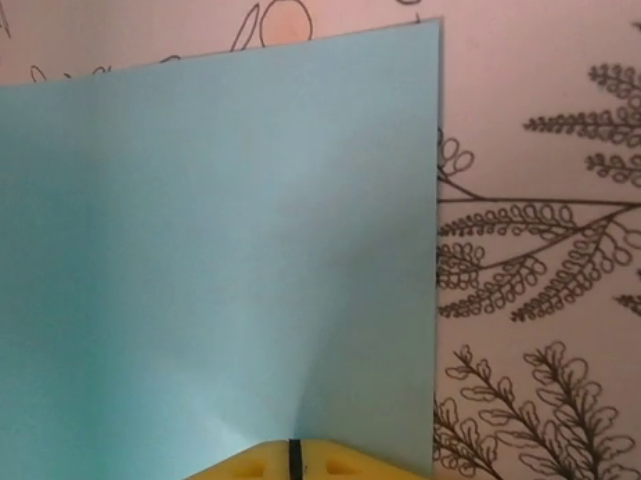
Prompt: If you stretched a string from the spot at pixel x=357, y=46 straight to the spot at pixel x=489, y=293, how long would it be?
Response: Approx. 3.7 centimetres.

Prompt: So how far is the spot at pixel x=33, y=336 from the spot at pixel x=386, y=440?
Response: Approx. 9.0 centimetres.

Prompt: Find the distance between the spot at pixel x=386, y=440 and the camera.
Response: Approx. 8.3 centimetres.

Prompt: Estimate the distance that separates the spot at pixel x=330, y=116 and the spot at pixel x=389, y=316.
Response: Approx. 3.0 centimetres.

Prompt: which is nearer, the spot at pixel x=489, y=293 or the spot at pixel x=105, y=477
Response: The spot at pixel x=489, y=293.

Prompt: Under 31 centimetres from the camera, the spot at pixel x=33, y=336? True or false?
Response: True.

